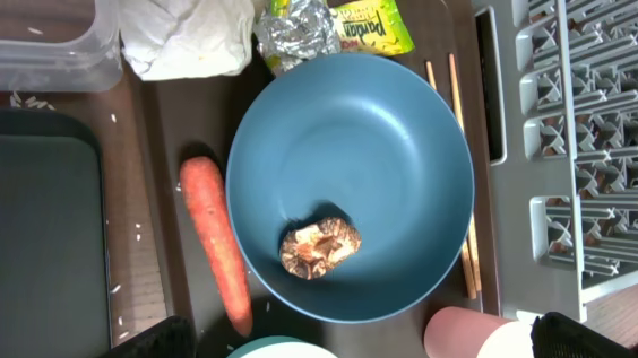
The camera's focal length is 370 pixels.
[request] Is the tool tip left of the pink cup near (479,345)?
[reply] Yep
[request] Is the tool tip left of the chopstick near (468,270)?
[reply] Yep
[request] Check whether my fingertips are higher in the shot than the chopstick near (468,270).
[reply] Nope.
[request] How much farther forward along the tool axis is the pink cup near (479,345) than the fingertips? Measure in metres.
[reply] Something like 0.135 m.
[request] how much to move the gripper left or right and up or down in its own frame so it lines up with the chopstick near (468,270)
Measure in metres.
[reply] Move 0.105 m right and 0.152 m down.
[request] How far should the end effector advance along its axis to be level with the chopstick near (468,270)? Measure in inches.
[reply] The chopstick near (468,270) is 9.2 in ahead.
